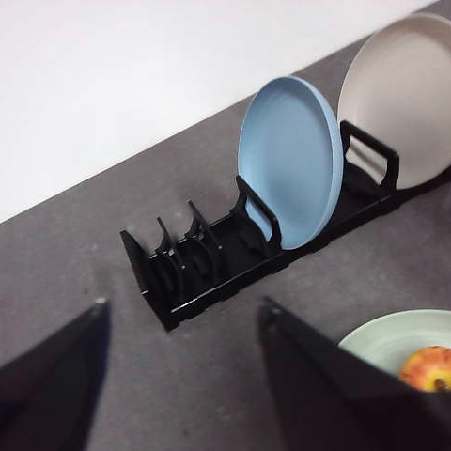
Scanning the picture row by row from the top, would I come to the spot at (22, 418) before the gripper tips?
No.
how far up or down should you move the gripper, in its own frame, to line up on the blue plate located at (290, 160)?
The gripper's vertical error to the blue plate located at (290, 160), expressed in its own frame, is 3.6 cm down.
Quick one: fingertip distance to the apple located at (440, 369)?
The apple located at (440, 369) is 28.6 cm away.
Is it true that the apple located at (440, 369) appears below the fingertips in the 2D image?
Yes.
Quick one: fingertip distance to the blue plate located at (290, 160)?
The blue plate located at (290, 160) is 42.8 cm away.
